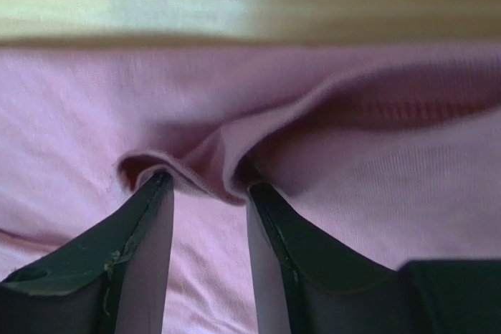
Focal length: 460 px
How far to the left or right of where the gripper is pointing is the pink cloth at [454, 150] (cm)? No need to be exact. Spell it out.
Six centimetres right.

